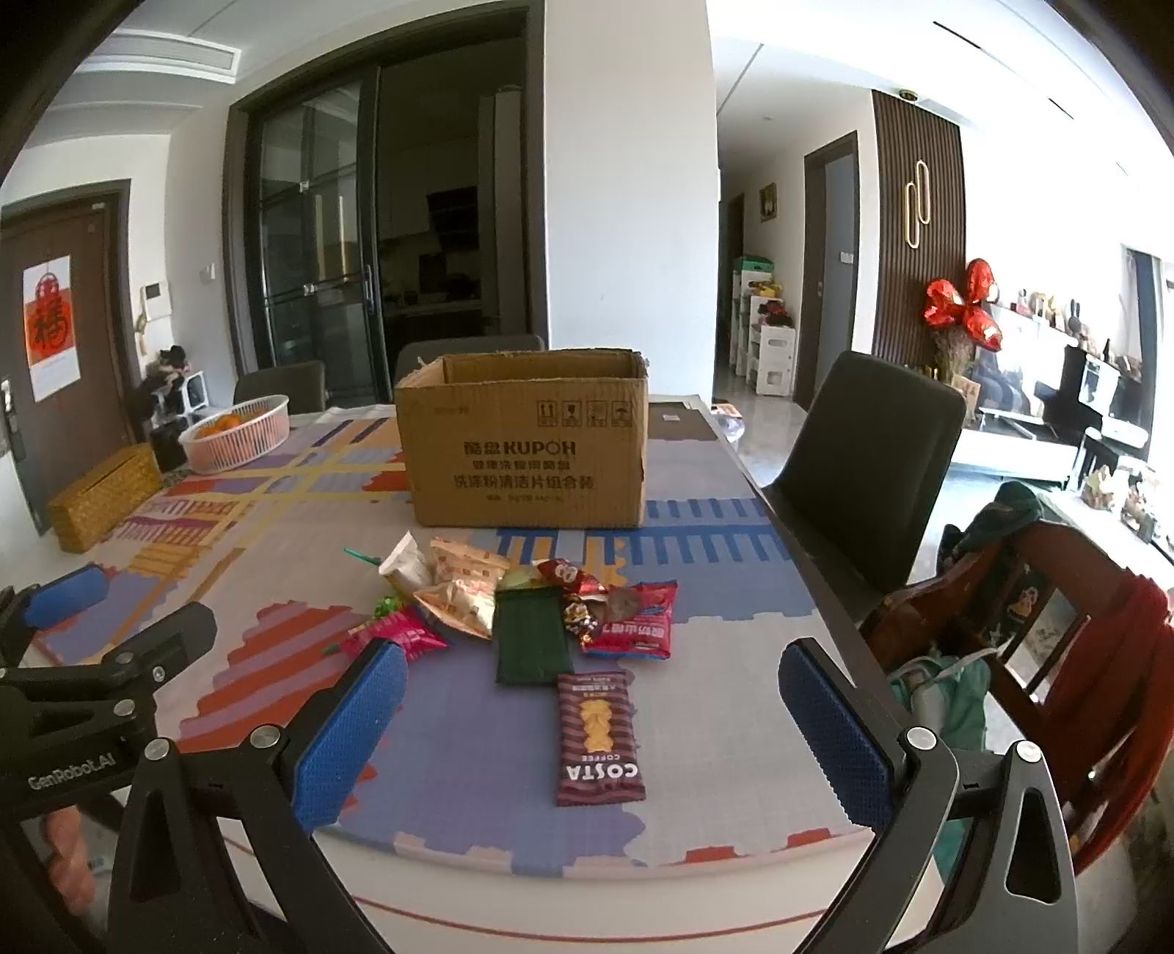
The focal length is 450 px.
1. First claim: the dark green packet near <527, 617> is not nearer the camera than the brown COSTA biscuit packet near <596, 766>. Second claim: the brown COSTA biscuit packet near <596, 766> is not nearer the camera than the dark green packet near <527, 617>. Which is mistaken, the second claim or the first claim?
the second claim
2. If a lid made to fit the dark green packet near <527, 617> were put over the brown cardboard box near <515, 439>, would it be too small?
yes
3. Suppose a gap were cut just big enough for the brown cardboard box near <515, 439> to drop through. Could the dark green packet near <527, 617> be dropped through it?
yes
